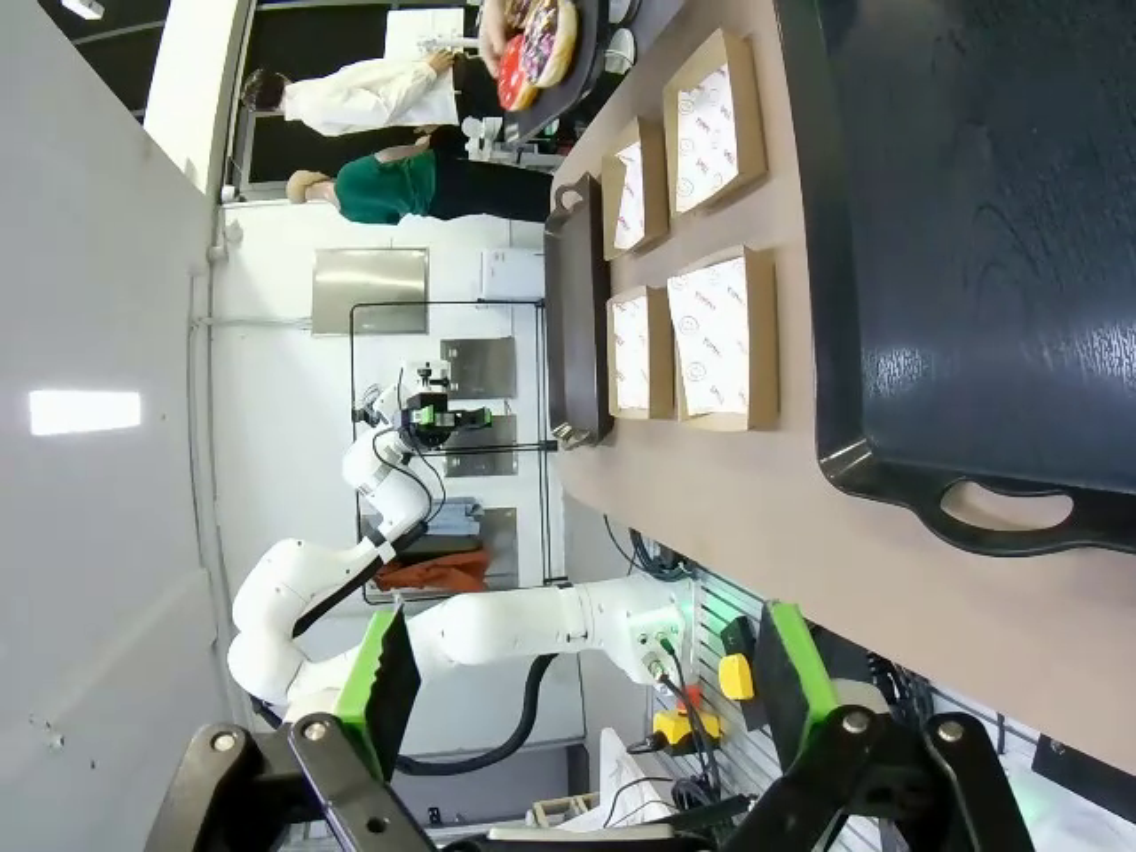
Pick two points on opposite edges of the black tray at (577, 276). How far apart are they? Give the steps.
True size: about 39.8 cm
Edges: (575, 183), (581, 444)
Size in pixels = sqrt((581 - 575)^2 + (444 - 183)^2) = 261 px
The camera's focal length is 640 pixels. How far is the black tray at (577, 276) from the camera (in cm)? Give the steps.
Distance = focal length * true size / size in pixels = 640 * 39.8 / 261 = 97.6 cm
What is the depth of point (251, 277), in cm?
378.9
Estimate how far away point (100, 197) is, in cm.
216.9
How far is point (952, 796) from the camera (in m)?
0.07
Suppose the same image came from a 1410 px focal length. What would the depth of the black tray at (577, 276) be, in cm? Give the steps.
Distance = focal length * true size / size in pixels = 1410 * 39.8 / 261 = 215.0 cm
